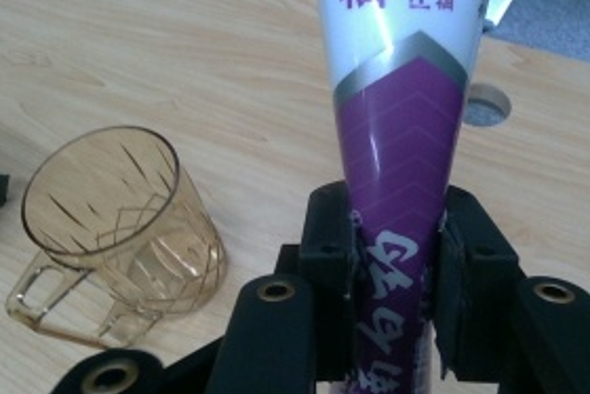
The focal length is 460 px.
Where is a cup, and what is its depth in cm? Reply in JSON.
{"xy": [127, 266], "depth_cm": 21.9}
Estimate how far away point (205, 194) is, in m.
0.343
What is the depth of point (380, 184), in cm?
8.4
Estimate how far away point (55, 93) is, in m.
0.423
